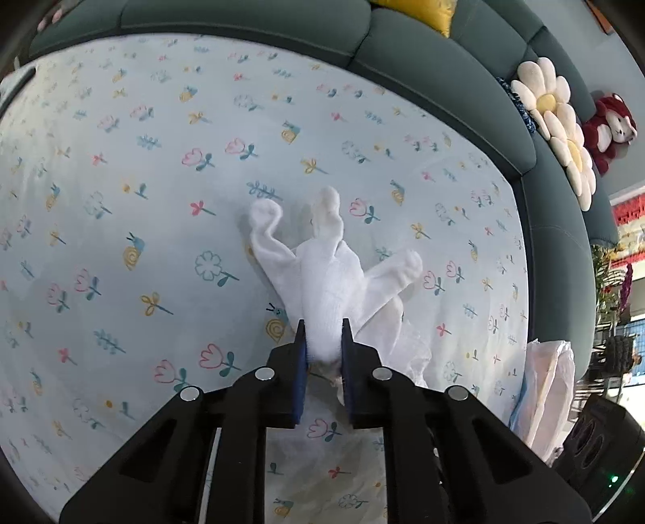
- depth excess of the point at [533, 240] over the point at [447, 221]: 34 cm
- the glove at [323, 266] distance to camera: 12 cm
- the flowered tablecloth at [121, 202] range from camera: 12 cm
- the point at [456, 122] or the point at [203, 98] farther away: The point at [456, 122]
- closer: the point at [235, 124] or the point at [465, 166]: The point at [235, 124]
- the point at [365, 304] z-depth: 13 cm
- real distance the flowered tablecloth at [121, 202] to the glove at [323, 266]: 14 cm
